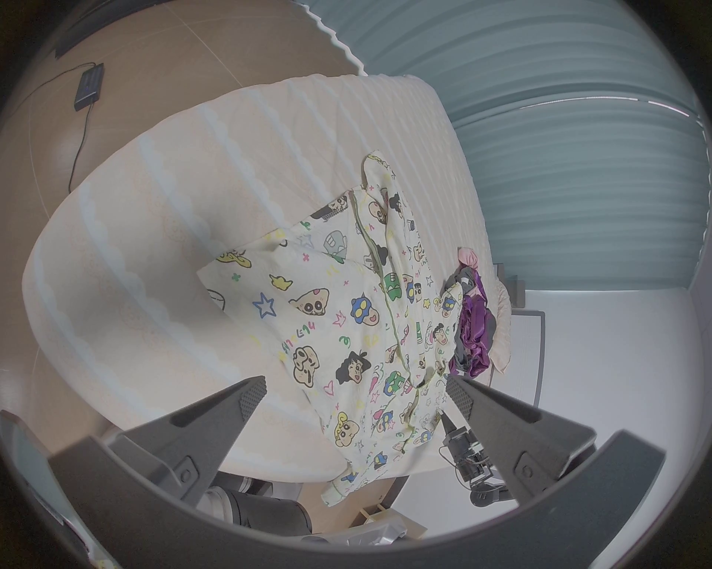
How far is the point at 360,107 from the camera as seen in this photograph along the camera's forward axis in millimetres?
296

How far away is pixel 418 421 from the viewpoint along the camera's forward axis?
0.384 metres

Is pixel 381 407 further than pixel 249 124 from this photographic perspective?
Yes

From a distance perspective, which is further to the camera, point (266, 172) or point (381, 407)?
point (381, 407)

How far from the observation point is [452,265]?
56.2 centimetres

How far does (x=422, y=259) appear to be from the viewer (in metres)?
0.410

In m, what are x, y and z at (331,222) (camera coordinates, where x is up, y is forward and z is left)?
(0.082, 0.243, 0.031)

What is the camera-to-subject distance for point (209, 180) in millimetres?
144

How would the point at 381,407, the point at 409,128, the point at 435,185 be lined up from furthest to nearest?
the point at 435,185 → the point at 409,128 → the point at 381,407

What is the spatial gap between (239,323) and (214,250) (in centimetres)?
7.2

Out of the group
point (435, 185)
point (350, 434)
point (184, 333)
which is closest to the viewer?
point (184, 333)

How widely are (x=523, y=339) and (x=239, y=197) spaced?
208.7 centimetres

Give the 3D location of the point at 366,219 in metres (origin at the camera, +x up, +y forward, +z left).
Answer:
(0.102, 0.291, -0.018)

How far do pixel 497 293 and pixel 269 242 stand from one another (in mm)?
1724

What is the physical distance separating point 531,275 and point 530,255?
1.009 feet

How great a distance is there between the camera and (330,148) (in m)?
0.248

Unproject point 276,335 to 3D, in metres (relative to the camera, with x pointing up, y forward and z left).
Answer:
(-0.053, 0.186, 0.081)

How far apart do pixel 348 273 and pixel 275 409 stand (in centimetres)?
18.3

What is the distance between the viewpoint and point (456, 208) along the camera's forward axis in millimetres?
638

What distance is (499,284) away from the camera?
1422mm

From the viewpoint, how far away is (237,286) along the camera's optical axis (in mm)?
158

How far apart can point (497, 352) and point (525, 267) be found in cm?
99.6

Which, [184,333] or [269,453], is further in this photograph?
[269,453]
